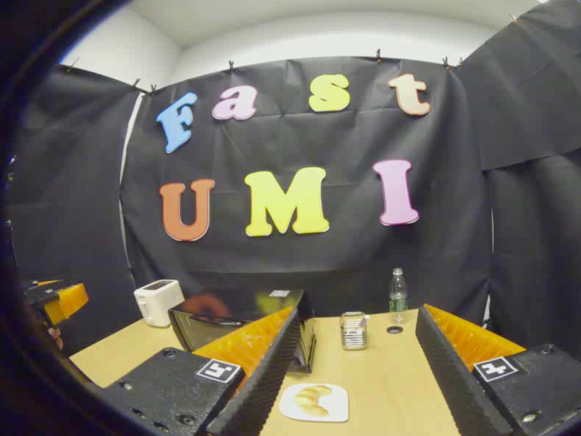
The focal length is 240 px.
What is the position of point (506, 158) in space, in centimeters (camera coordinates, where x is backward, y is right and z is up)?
(-63.2, 84.0, 28.9)

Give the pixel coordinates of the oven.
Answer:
(228, 320)

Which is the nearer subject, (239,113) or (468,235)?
(468,235)

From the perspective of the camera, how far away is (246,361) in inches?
3.47

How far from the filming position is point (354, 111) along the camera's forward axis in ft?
3.077

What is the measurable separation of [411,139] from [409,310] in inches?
33.16

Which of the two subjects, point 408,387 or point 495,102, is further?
point 495,102

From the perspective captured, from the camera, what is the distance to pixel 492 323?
0.708 meters

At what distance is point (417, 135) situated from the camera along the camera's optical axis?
0.863 meters

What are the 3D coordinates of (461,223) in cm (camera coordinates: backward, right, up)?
(-81.6, 71.1, -2.9)

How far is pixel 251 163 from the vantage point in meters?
0.964

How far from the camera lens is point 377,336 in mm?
646

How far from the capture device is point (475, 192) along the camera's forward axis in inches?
31.25

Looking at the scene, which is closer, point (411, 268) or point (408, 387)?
point (408, 387)

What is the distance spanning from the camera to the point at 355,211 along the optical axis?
912 mm

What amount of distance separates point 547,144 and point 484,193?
0.421 metres

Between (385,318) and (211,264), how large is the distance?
2.425 ft

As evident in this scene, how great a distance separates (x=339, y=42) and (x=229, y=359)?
1.540 m
